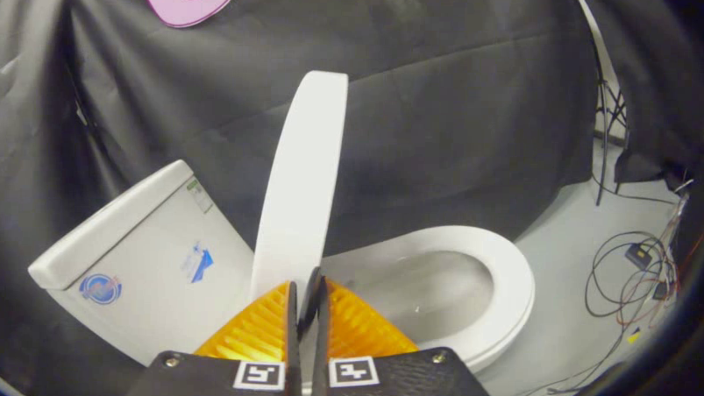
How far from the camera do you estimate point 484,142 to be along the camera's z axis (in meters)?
0.600

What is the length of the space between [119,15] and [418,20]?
0.763 meters

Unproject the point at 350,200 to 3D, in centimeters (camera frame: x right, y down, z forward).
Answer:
(-0.4, 0.6, 68.5)

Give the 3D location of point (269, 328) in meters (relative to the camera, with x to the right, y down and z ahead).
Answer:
(-0.030, 0.060, 0.100)

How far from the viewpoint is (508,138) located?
0.592 metres

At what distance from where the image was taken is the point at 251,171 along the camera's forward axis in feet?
2.141

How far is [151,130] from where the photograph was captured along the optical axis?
0.565 metres

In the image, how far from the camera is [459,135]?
0.595m

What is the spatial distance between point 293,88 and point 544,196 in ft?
2.395

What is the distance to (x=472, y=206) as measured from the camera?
686mm

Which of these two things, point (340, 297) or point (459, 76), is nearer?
point (340, 297)

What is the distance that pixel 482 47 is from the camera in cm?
49.0

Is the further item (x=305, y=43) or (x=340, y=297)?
(x=305, y=43)

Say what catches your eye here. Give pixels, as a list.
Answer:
- white lid (299, 181)
- open bowl (430, 294)
- pale floor (562, 225)
- small box (636, 257)

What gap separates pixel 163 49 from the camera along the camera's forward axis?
487 mm

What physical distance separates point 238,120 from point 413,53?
419mm

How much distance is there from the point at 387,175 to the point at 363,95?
0.213 m

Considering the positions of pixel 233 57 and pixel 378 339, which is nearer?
pixel 378 339
